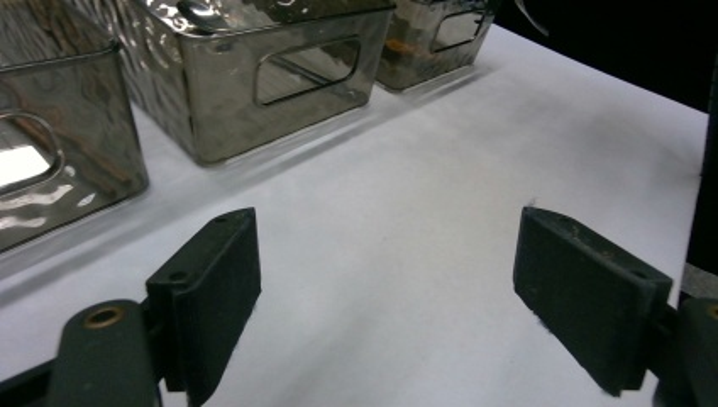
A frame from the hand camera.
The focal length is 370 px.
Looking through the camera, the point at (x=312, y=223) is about 20.2 cm away.
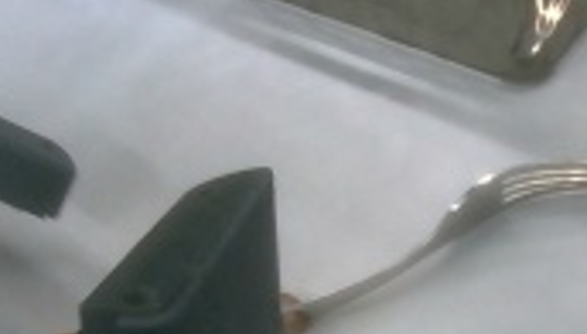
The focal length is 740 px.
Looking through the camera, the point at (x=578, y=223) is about 20.5 cm away.
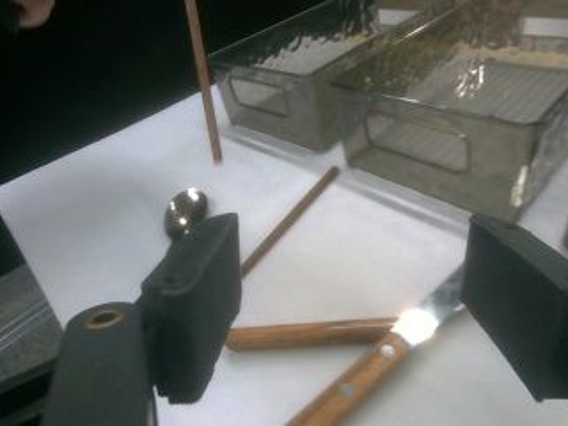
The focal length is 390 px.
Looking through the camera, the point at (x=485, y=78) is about 40.2 cm away.
